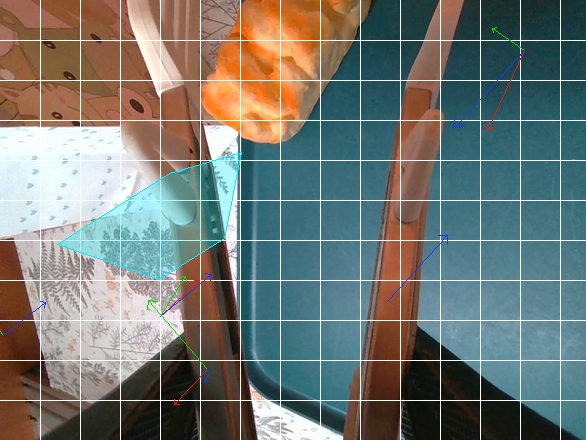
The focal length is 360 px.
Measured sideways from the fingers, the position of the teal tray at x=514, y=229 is 11 cm right.
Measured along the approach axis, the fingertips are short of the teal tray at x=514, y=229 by 9 cm.
